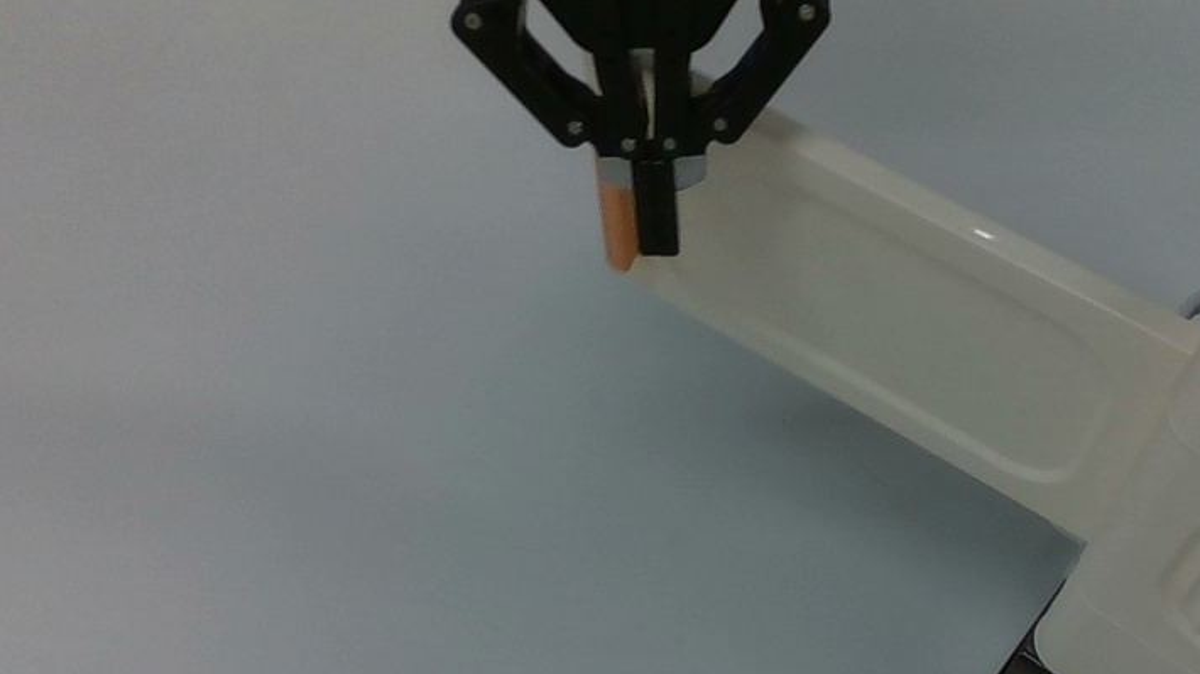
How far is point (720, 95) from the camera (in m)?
0.525
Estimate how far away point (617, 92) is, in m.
0.506
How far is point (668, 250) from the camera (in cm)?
54.5
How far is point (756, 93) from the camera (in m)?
0.509
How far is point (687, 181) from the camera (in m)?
0.534
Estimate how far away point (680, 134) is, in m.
0.518
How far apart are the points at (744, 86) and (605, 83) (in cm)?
4.7
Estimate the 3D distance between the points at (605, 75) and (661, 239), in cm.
6.4
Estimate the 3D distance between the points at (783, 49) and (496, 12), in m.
0.097
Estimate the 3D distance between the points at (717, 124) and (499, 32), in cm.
7.8
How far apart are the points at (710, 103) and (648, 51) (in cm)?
2.8
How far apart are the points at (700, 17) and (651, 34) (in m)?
0.017
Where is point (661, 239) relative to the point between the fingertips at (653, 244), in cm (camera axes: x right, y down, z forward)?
0.4, 0.1, -1.3
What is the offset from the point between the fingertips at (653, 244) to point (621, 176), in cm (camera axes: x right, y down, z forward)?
-1.0, -2.0, -2.2
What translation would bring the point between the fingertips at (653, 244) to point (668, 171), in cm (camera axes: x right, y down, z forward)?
0.7, -2.1, -2.3
